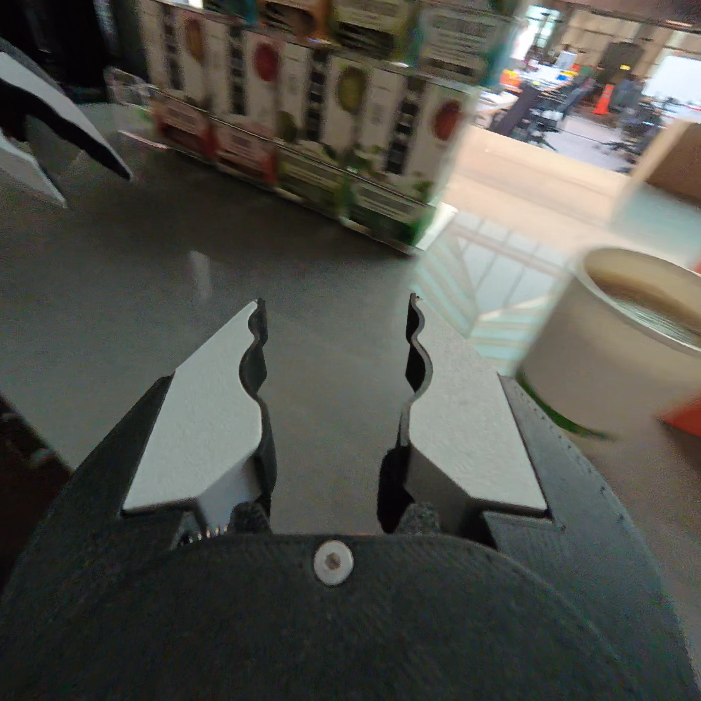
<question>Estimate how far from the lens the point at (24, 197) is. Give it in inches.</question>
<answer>11.7 in</answer>
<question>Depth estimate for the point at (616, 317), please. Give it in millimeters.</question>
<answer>148 mm</answer>
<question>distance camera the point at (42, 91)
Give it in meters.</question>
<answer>0.210 m</answer>
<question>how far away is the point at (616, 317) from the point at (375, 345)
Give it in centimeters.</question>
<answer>14.7 cm</answer>
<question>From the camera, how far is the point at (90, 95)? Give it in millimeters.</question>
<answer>485 mm</answer>
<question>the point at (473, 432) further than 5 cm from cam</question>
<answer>yes</answer>
